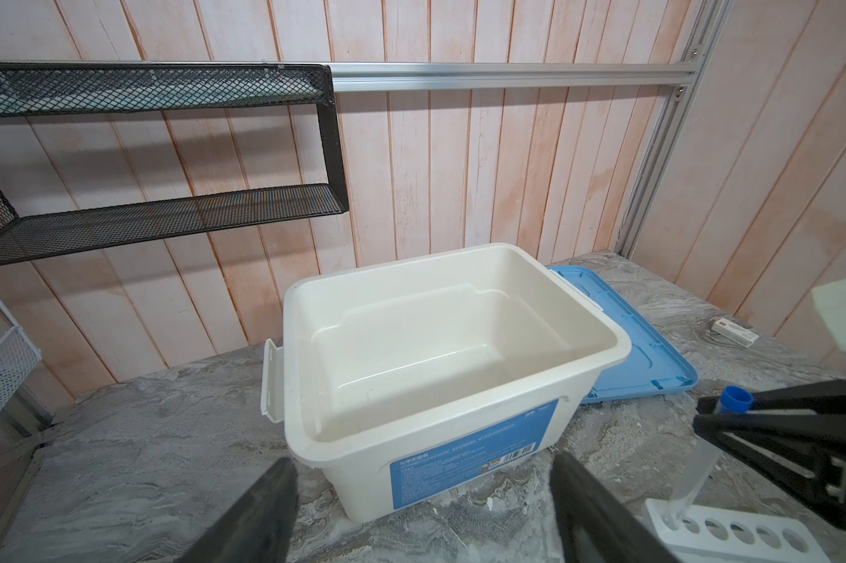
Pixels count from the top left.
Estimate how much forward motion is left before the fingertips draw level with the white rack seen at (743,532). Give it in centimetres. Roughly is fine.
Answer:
11 centimeters
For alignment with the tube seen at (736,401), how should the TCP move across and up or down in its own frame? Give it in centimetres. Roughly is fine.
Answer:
right by 22 centimeters and down by 8 centimeters
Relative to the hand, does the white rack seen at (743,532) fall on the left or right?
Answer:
right
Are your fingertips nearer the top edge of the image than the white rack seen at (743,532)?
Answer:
yes
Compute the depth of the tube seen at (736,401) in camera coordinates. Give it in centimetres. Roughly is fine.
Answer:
22 centimeters
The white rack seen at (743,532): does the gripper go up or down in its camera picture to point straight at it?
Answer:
down
